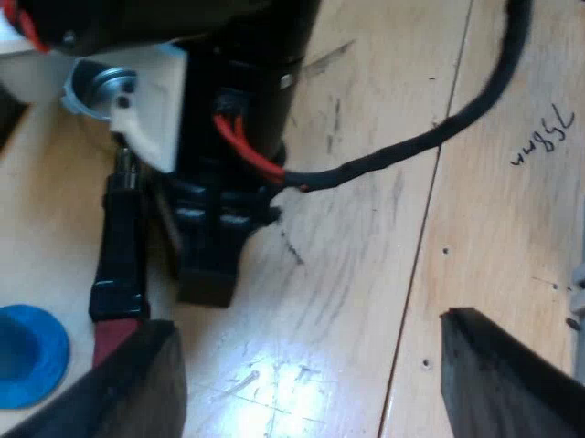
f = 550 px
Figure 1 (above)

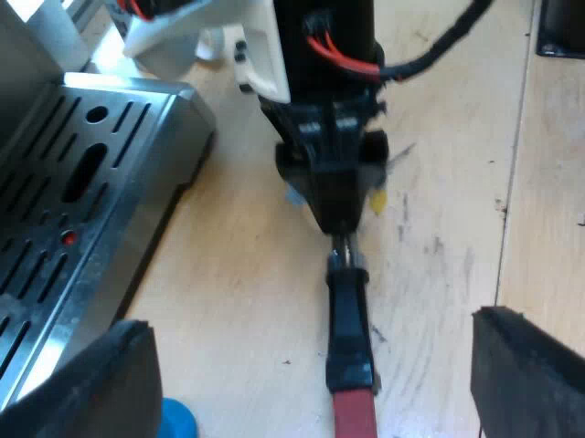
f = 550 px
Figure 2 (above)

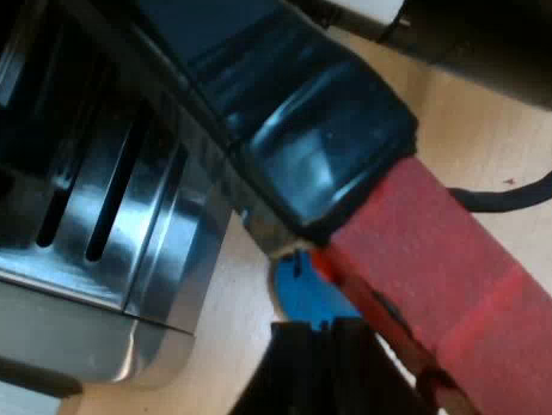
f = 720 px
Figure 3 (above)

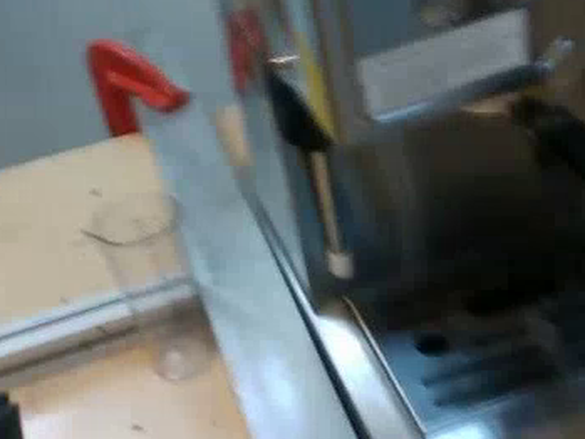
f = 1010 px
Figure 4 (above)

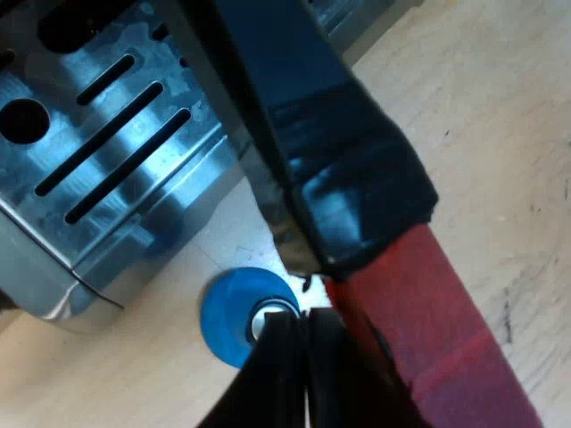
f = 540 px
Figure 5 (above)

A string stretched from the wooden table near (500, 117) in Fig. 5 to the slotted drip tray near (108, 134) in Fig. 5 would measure 9.0 inches.
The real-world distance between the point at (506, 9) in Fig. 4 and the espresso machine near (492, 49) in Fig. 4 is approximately 0.7 inches.
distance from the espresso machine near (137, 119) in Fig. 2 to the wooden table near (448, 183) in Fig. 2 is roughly 9.6 inches
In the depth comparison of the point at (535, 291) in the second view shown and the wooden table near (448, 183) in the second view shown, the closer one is the point at (535, 291) in the second view shown.
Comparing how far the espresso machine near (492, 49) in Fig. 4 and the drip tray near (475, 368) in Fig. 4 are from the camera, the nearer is the espresso machine.
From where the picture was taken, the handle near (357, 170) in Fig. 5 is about 3.8 inches away.
